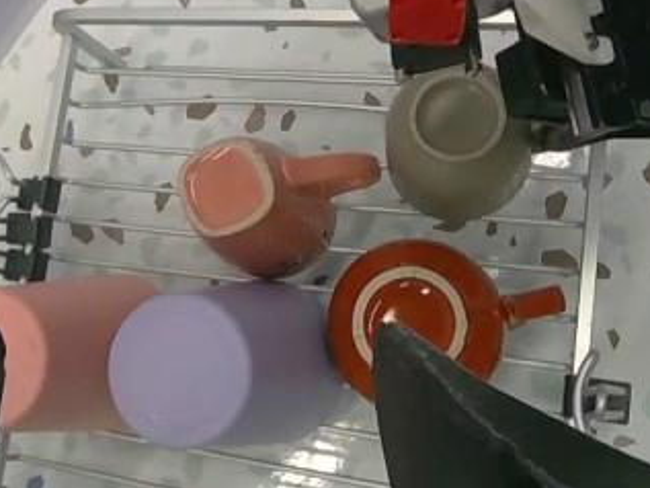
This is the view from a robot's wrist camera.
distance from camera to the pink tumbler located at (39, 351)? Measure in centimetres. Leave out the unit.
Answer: 32.0
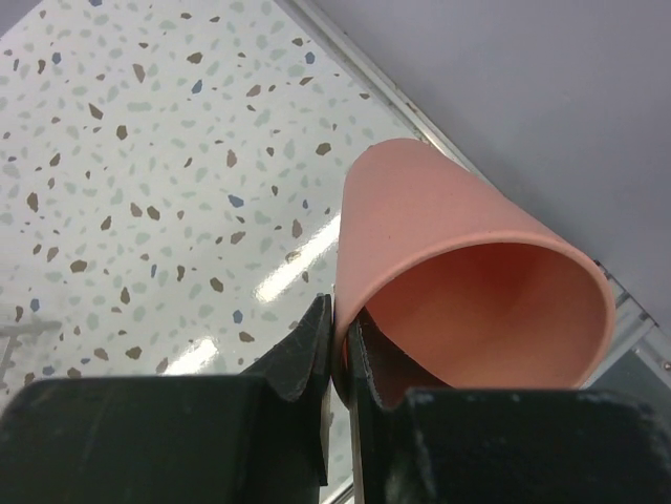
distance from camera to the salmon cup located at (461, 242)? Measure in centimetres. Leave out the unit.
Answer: 10.5
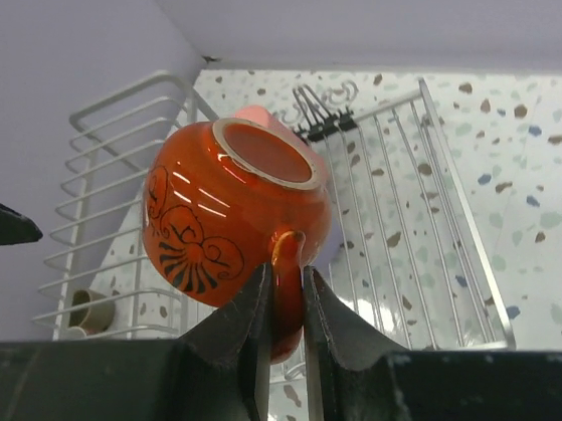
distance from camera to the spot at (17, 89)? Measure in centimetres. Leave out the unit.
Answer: 59.0
